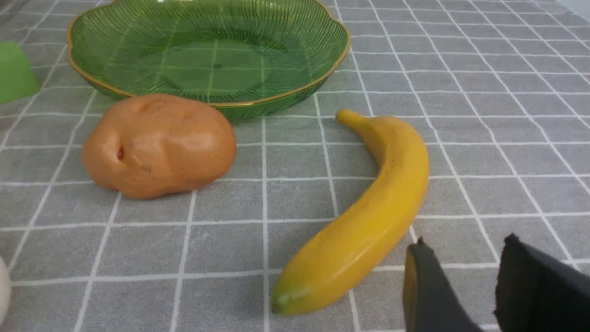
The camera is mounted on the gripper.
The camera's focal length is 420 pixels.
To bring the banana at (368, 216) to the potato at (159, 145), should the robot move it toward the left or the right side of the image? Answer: Left
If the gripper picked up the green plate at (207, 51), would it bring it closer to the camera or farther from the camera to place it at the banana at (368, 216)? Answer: Closer
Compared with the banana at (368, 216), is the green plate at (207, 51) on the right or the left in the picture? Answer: Left
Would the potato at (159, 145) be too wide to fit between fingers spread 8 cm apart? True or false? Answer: False
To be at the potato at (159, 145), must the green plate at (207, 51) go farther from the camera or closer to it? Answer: Closer
